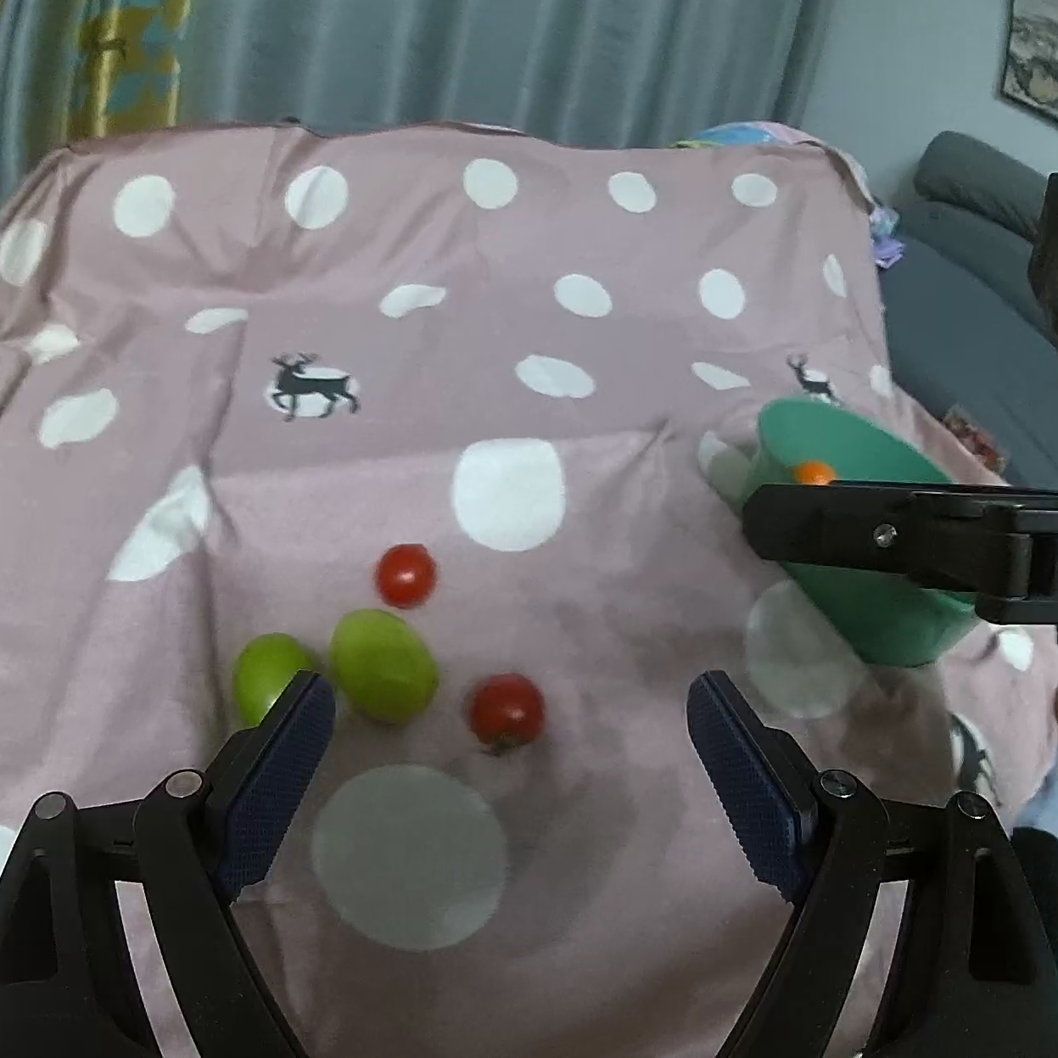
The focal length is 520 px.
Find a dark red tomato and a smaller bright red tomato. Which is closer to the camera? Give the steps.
Dark red tomato: pixel (506, 707), depth ~ 18.3 cm
Smaller bright red tomato: pixel (406, 573), depth ~ 22.6 cm
Compare the depths: 18.3 < 22.6
Closer to the camera: dark red tomato
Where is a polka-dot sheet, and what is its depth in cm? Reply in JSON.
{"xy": [270, 355], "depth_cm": 38.1}
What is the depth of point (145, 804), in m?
0.060
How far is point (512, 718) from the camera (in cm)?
18.2
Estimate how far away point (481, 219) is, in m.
0.521
